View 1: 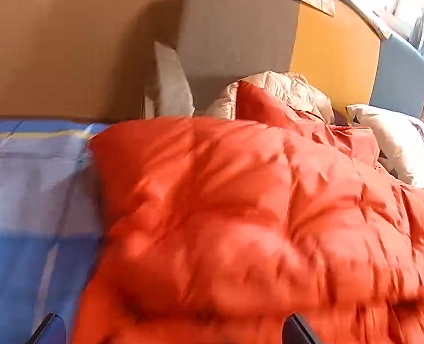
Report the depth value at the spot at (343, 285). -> Approx. 155 mm
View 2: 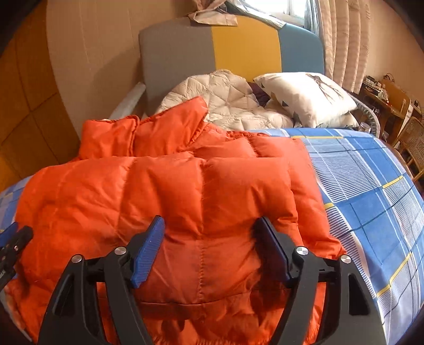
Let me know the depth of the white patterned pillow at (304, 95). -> Approx. 478 mm
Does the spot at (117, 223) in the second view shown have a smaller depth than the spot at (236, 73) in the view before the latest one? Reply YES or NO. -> YES
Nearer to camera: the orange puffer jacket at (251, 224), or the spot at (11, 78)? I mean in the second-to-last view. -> The orange puffer jacket at (251, 224)
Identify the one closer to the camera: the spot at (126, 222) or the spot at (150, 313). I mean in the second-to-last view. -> The spot at (150, 313)
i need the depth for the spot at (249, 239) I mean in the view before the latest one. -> Approx. 161 mm
